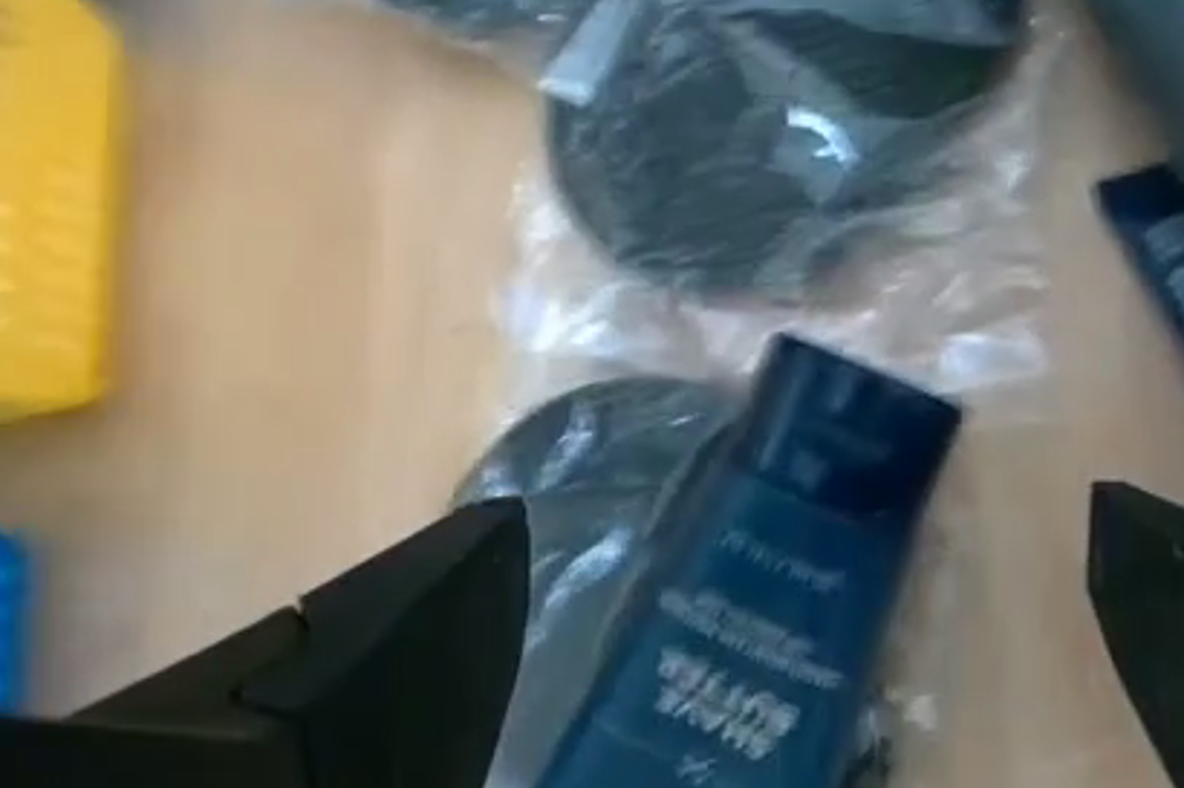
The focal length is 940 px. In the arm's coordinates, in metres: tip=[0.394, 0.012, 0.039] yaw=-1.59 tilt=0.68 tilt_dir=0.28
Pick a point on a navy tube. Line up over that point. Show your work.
Navy tube: pixel (752, 604)
Spot straight below the gripper: (830, 541)
Gap right in the image ≈ -0.012 m
Gap up in the image ≈ -0.008 m
Image right, in the arm's axes = (cos(yaw), sin(yaw)) = (cos(-1.59), sin(-1.59)) = (-0.019, -1.000)
Image up, in the arm's axes = (-sin(yaw), cos(yaw)) = (1.000, -0.019)
Move = gap right · image right + gap up · image up = -0.012 · (-0.019, -1.000) + (-0.008) · (1.000, -0.019) = (-0.008, 0.012) m
Goal = tip + move = (0.394, 0.012) + (-0.008, 0.012) = (0.386, 0.024) m
Distance to move = √((-0.008)² + 0.012²) = 0.014 m
Lined up already (within 0.02 m)? 0.014 < 0.02, so yes
